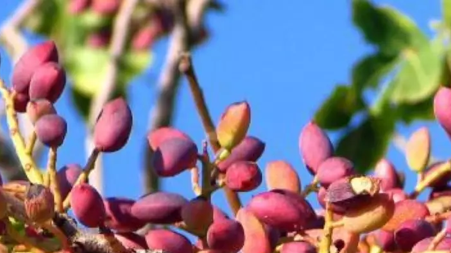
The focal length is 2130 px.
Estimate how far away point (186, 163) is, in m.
0.776
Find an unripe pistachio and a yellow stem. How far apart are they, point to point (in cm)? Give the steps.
Unripe pistachio: at (233, 124), depth: about 79.2 cm
Yellow stem: at (17, 133), depth: about 76.0 cm
Gap across the image: about 7.7 cm
Depth gap = 79.2 - 76.0 = 3.2 cm
Total distance = sqrt(gap across the image^2 + depth gap^2) = sqrt(7.7^2 + 3.2^2) = 8.3 cm
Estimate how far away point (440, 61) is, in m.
1.198
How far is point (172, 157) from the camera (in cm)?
77.3
